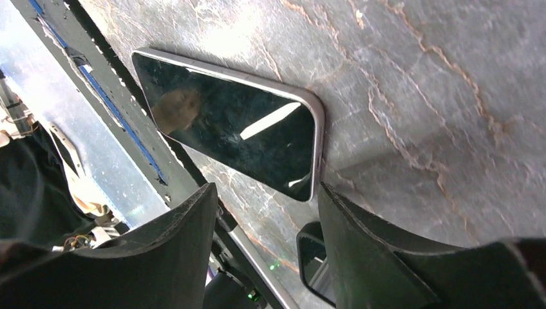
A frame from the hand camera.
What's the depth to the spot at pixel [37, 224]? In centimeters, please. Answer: 87.5cm.
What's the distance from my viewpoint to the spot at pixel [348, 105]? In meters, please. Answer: 0.119m.
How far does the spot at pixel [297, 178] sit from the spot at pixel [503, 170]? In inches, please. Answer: 3.5in.
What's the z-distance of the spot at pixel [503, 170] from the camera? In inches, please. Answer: 3.7in.
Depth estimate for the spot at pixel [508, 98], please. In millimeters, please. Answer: 83mm.
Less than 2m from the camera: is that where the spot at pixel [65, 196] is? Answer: Yes.
